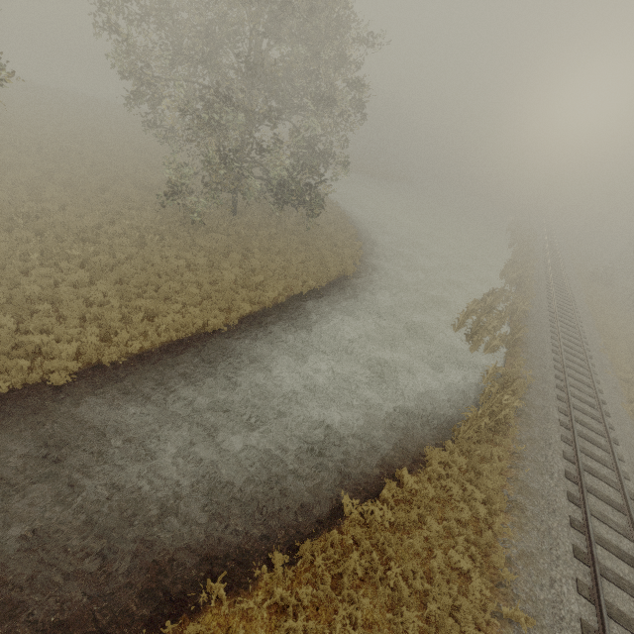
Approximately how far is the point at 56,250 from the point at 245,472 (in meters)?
12.7

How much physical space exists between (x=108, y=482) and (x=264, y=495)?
3.96 meters

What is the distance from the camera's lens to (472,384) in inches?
612

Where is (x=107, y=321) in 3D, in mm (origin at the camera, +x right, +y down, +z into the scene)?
(-7683, 163, 11625)

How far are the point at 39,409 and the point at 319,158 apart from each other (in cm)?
2252

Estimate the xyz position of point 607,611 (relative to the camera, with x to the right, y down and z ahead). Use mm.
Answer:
(7402, 7503, 8070)

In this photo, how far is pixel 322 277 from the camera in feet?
64.3

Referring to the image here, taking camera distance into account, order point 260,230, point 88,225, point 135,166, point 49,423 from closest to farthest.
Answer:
point 49,423 < point 88,225 < point 260,230 < point 135,166

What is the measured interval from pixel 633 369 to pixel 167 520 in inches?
1112

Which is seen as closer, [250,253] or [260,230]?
[250,253]

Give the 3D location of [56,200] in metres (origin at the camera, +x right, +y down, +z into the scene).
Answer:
(-14.43, -6.46, 17.59)

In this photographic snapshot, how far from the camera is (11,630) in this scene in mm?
5746

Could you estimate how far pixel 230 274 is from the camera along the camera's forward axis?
1612 centimetres

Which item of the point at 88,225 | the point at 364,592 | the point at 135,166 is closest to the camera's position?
the point at 364,592

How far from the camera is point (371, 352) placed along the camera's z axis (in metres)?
15.5

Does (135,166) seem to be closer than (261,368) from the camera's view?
No

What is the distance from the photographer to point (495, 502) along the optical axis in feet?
33.0

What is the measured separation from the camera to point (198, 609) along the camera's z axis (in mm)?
6602

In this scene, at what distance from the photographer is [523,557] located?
8.84 metres

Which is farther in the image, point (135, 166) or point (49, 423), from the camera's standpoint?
point (135, 166)

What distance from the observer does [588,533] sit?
9656 millimetres
